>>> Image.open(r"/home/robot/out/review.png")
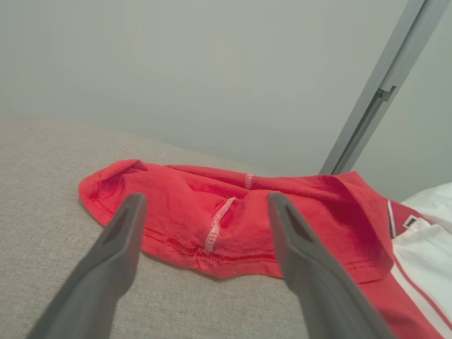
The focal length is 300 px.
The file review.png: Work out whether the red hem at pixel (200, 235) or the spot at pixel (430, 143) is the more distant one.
the spot at pixel (430, 143)

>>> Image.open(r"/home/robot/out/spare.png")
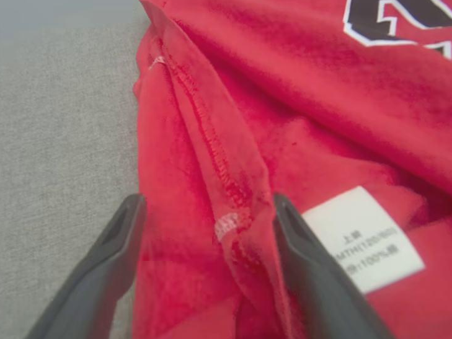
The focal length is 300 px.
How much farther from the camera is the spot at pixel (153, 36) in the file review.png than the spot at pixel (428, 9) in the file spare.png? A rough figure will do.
46 centimetres

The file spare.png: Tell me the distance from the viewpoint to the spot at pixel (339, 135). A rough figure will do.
about 13 centimetres

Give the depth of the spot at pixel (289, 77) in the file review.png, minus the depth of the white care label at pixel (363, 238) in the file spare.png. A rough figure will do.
56 centimetres

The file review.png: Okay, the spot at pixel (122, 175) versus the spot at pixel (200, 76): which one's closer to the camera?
the spot at pixel (122, 175)

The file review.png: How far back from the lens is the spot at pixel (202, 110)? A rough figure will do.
about 68 centimetres

